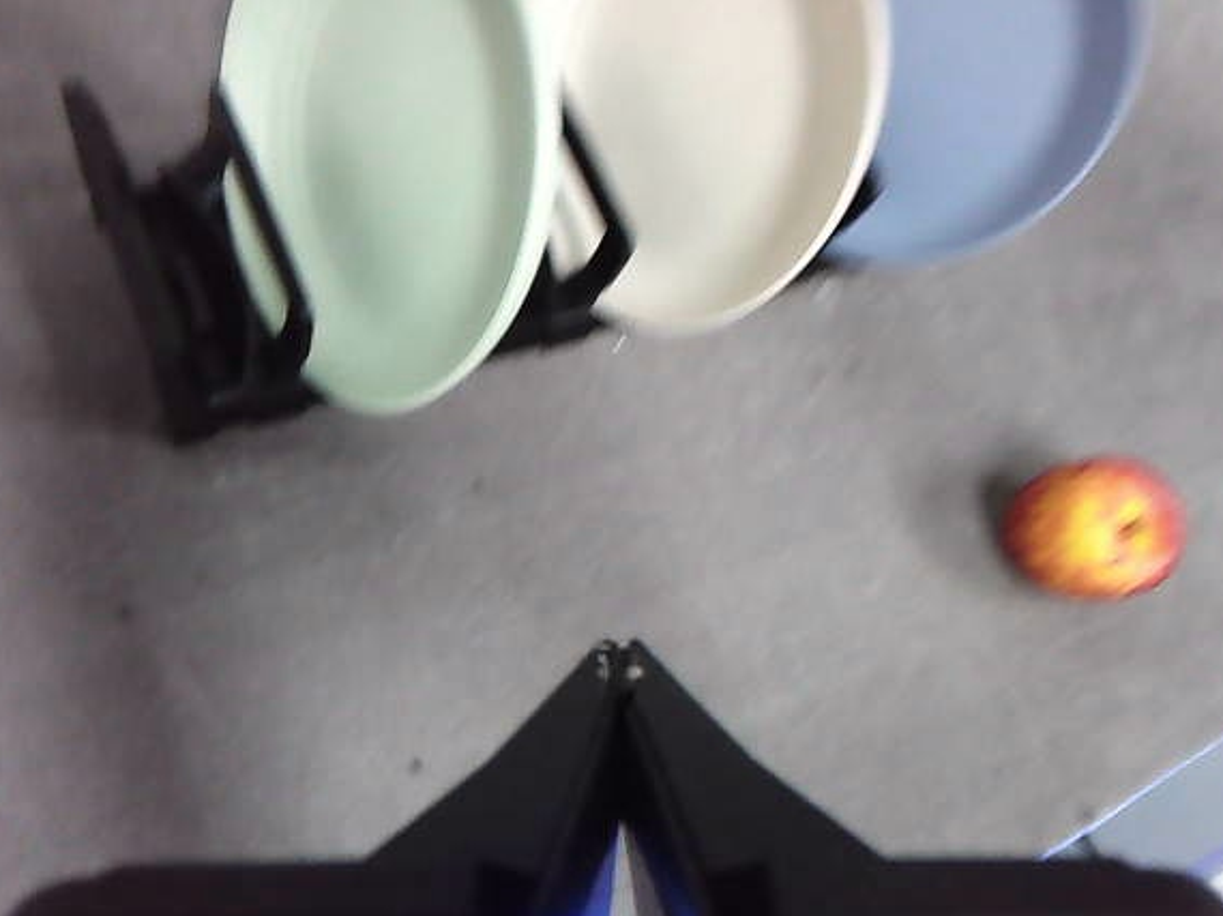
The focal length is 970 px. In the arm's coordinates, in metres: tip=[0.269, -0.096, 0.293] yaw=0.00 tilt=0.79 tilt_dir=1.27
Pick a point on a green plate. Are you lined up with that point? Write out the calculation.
Green plate: pixel (385, 172)
Where the gripper would land if it went straight down: (413, 821)
Gap right in the picture ≈ -0.037 m
Gap up in the picture ≈ 0.233 m
Picture right, in the arm's axes = (cos(yaw), sin(yaw)) = (cos(0.00), sin(0.00)) = (1.000, 0.000)
Picture up, in the arm's axes = (-sin(yaw), cos(yaw)) = (0.000, 1.000)
Move = gap right * picture right + gap up * picture up = -0.037 * (1.000, 0.000) + 0.233 * (0.000, 1.000) = (-0.037, 0.233) m
Target = tip + move = (0.269, -0.096) + (-0.037, 0.233) = (0.232, 0.137) m
Distance to move = sqrt((-0.037)^2 + 0.233^2) = 0.236 m
Lined up (within 0.02 m)? 0.236 >= 0.02, so no
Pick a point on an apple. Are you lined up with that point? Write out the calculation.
Apple: pixel (1095, 528)
Where the gripper would land if it went straight down: (413, 821)
Gap right in the picture ≈ 0.297 m
Gap up in the picture ≈ 0.130 m
Picture right, in the arm's axes = (cos(yaw), sin(yaw)) = (cos(0.00), sin(0.00)) = (1.000, 0.000)
Picture up, in the arm's axes = (-sin(yaw), cos(yaw)) = (0.000, 1.000)
Move = gap right * picture right + gap up * picture up = 0.297 * (1.000, 0.000) + 0.130 * (0.000, 1.000) = (0.297, 0.130) m
Target = tip + move = (0.269, -0.096) + (0.297, 0.130) = (0.566, 0.034) m
Distance to move = sqrt(0.297^2 + 0.130^2) = 0.324 m
Lined up (within 0.02 m)? 0.324 >= 0.02, so no
